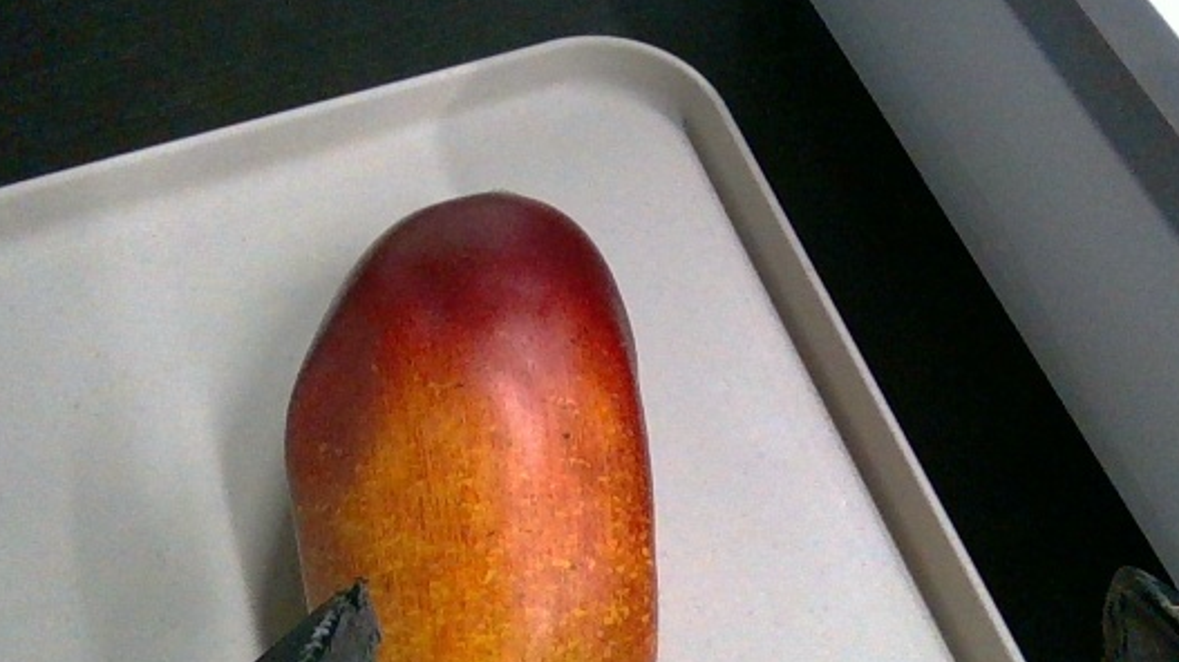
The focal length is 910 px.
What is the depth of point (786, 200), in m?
0.221
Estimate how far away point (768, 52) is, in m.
0.240
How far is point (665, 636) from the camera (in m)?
0.178
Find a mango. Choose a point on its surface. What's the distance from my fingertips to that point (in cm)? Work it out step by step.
Where the fingertips would meet: pixel (733, 611), depth ≈ 10.0 cm
Mango: pixel (468, 455), depth ≈ 13.2 cm
Forward = object depth − fingertip depth = 13.2 − 10.0 = 3.2 cm
Right of the fingertips ≈ -3.6 cm
Down from the fingertips ≈ -1.6 cm
Distance = √(forward² + right² + down²) = √(3.2² + (-3.6)² + (-1.6)²) = 5.1 cm
